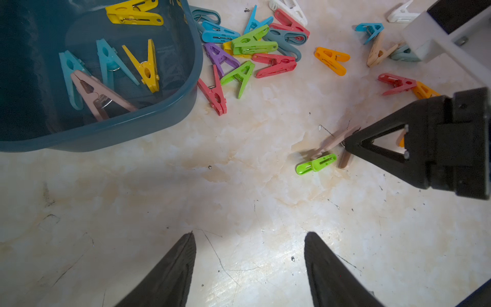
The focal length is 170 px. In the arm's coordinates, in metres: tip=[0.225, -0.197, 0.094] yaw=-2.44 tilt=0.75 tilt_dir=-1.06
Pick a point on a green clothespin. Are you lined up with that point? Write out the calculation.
Green clothespin: at (314, 165)
Where the gripper would land if lowered straight down: (232, 224)
Gap right in the image ≈ 0.092 m
Gap up in the image ≈ 0.057 m
Image right, in the arm's axes = (cos(yaw), sin(yaw)) = (cos(-2.44), sin(-2.44)) = (-0.764, -0.645)
Image up, in the arm's axes = (-sin(yaw), cos(yaw)) = (0.645, -0.764)
Move = gap right × image right + gap up × image up = 0.092 × (-0.764, -0.645) + 0.057 × (0.645, -0.764) = (-0.034, -0.103) m
New position = tip + move = (0.225, -0.197) + (-0.034, -0.103) = (0.191, -0.300) m
Distance to move = √((-0.034)² + (-0.103)²) = 0.108 m
Lined up (within 0.02 m)? 0.108 ≥ 0.02, so no
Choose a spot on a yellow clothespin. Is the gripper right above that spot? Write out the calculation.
Yellow clothespin: at (147, 68)
Where the gripper would land if lowered straight down: (232, 224)
Gap right in the image ≈ -0.094 m
Gap up in the image ≈ 0.146 m
Image right, in the arm's axes = (cos(yaw), sin(yaw)) = (cos(-2.44), sin(-2.44)) = (-0.764, -0.645)
Image up, in the arm's axes = (-sin(yaw), cos(yaw)) = (0.645, -0.764)
Move = gap right × image right + gap up × image up = -0.094 × (-0.764, -0.645) + 0.146 × (0.645, -0.764) = (0.166, -0.051) m
New position = tip + move = (0.225, -0.197) + (0.166, -0.051) = (0.391, -0.248) m
Distance to move = √(0.166² + (-0.051)²) = 0.174 m
Lined up (within 0.02 m)? 0.174 ≥ 0.02, so no
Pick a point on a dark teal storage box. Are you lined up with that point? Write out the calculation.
Dark teal storage box: at (45, 28)
Where the gripper would land if lowered straight down: (232, 224)
Gap right in the image ≈ -0.198 m
Gap up in the image ≈ 0.181 m
Image right, in the arm's axes = (cos(yaw), sin(yaw)) = (cos(-2.44), sin(-2.44)) = (-0.764, -0.645)
Image up, in the arm's axes = (-sin(yaw), cos(yaw)) = (0.645, -0.764)
Move = gap right × image right + gap up × image up = -0.198 × (-0.764, -0.645) + 0.181 × (0.645, -0.764) = (0.268, -0.011) m
New position = tip + move = (0.225, -0.197) + (0.268, -0.011) = (0.493, -0.208) m
Distance to move = √(0.268² + (-0.011)²) = 0.268 m
Lined up (within 0.02 m)? 0.268 ≥ 0.02, so no
